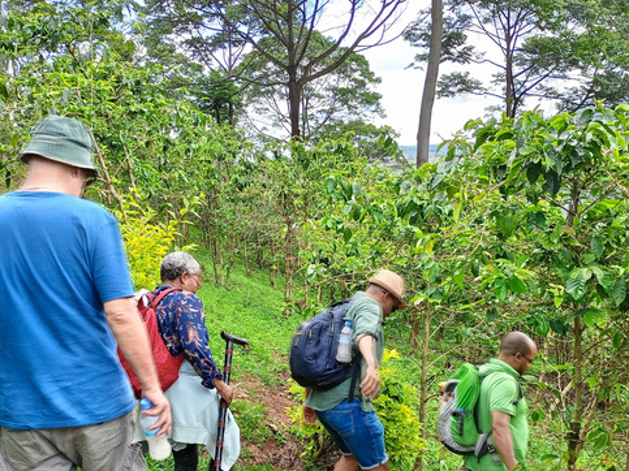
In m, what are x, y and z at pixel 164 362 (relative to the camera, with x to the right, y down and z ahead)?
(-0.82, 0.70, 3.08)

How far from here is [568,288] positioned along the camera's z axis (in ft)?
7.56

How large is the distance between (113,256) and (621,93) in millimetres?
15667

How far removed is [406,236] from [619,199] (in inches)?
71.5

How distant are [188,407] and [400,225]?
2038 millimetres

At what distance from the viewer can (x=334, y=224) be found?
4289 millimetres

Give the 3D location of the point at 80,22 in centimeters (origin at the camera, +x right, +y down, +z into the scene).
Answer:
(-225, -204, 555)

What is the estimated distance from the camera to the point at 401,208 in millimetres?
3300

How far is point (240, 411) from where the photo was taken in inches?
210

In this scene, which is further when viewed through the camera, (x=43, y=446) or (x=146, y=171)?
(x=146, y=171)

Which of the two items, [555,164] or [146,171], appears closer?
[555,164]

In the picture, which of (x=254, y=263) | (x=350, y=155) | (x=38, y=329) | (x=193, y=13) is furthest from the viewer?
(x=254, y=263)

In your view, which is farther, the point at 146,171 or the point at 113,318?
the point at 146,171

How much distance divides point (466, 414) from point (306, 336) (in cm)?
111

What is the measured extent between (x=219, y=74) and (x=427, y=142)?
927 cm

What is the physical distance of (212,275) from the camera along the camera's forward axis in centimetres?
1612

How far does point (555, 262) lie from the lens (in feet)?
8.74

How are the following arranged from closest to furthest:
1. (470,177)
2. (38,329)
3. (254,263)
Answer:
(38,329) < (470,177) < (254,263)

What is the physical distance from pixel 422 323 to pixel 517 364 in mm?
2164

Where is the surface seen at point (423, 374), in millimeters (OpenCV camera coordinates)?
(933, 1183, 4720)

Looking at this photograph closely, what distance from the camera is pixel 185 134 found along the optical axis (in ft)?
32.1

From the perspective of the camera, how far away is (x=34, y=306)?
2.08 meters

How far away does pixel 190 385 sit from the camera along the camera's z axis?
3.19 m
